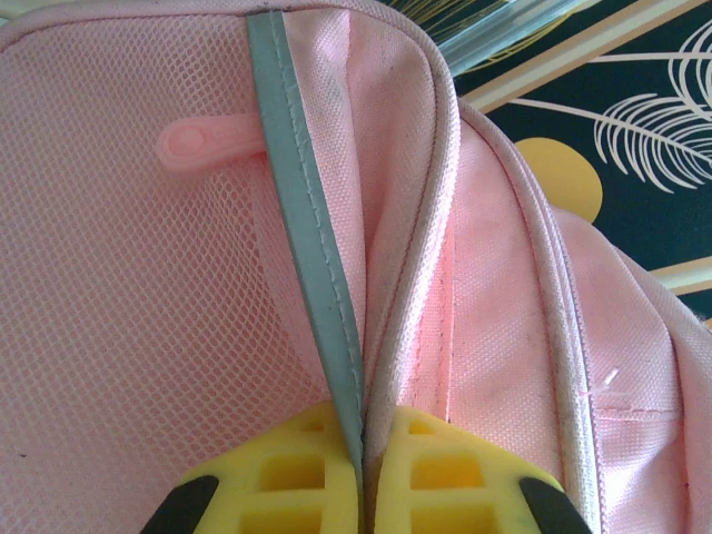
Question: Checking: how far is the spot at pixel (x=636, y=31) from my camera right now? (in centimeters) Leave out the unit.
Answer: 58.3

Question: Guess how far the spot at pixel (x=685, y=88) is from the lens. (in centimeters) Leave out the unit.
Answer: 56.7

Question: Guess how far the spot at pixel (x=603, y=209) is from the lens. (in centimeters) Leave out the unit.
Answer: 64.2

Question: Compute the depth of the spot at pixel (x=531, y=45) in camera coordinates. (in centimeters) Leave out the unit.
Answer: 65.1

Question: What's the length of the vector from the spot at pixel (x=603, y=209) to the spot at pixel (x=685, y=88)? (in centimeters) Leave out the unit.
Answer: 17.8

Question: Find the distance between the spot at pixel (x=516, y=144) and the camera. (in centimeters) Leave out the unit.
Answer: 68.9

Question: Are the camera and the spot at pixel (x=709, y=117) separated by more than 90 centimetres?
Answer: No.

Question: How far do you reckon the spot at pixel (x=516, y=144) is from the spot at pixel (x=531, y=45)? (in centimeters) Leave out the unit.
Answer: 14.3

